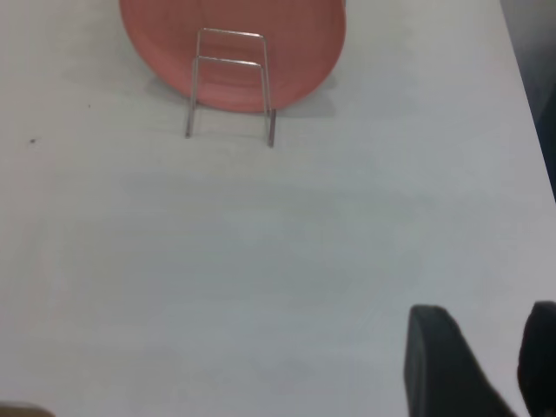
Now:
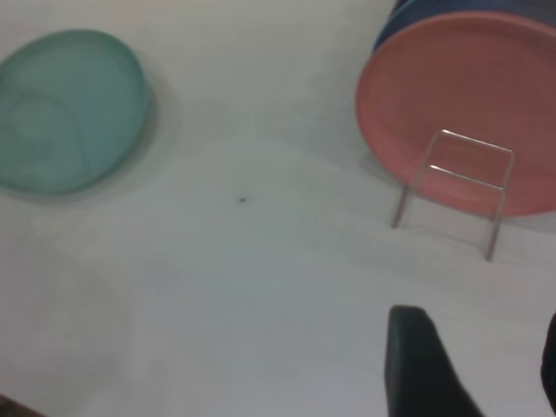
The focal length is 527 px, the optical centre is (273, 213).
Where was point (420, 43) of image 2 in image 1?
out of view
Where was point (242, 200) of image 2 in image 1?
[32, 141]
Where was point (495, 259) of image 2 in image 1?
[276, 144]
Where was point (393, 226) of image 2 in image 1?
[187, 135]
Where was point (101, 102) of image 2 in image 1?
out of view
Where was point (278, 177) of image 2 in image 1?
[66, 114]
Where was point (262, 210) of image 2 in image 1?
[56, 146]
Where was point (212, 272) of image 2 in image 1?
[13, 212]
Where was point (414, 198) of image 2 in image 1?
[201, 110]
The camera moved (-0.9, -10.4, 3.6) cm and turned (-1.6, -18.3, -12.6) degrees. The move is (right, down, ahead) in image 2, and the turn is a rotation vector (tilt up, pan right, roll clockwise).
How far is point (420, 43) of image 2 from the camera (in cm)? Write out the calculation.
In image 1: out of view, so can't triangulate
Depth by eye ≈ 39.2 cm
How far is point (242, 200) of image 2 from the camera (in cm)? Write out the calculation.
In image 1: (32, 141)
Lens distortion: small
Corrected for the turn = (32, 141) rotated by (1.6, 18.3, 12.6) degrees = (234, 103)
Shift in y = 103 - 200 = -97 px
Pixels from centre = 103 - 213 = -110 px
Depth = (focal length × move down - pixels from centre × move ahead) / shift = (527 × (-10.4) - (-110) × 3.6) / (-97) = (-5480.8 - (-396)) / (-97) = -5084.8 / (-97) = 52.4 cm
